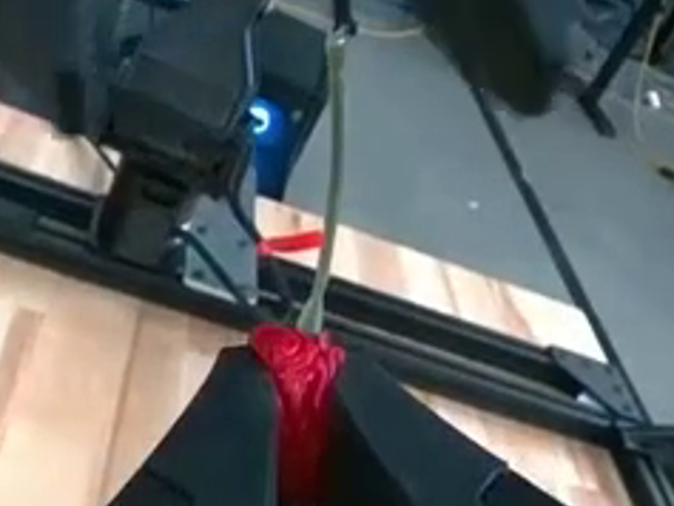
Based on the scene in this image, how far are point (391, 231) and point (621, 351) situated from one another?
0.75 metres

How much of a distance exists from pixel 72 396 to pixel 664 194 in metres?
3.98

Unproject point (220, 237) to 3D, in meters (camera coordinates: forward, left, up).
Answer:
(0.610, 0.078, 0.010)

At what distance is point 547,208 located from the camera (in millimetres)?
3460

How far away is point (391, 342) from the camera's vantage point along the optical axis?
647 mm

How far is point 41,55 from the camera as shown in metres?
0.12

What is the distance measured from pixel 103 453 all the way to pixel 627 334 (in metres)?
2.64

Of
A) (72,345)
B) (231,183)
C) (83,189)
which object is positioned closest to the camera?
(72,345)

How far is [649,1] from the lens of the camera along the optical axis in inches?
184.91

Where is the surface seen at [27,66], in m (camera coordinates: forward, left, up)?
(0.118, 0.041, 0.024)

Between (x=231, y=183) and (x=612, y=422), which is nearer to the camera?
(x=231, y=183)

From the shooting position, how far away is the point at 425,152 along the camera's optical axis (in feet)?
11.22

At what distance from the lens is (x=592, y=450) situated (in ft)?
2.21

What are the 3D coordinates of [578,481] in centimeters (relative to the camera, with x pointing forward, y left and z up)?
(63.3, -15.6, -15.0)

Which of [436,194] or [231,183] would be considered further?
[436,194]

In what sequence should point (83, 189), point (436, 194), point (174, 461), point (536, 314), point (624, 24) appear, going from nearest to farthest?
1. point (174, 461)
2. point (83, 189)
3. point (536, 314)
4. point (436, 194)
5. point (624, 24)

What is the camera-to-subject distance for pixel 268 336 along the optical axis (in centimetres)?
10.8

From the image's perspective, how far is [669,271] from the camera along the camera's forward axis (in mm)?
3473

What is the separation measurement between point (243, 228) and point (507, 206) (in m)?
2.79

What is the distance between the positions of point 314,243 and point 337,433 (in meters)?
0.60

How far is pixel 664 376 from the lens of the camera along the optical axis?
9.143 ft

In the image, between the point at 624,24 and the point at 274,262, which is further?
the point at 624,24

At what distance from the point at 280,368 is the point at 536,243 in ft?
10.36
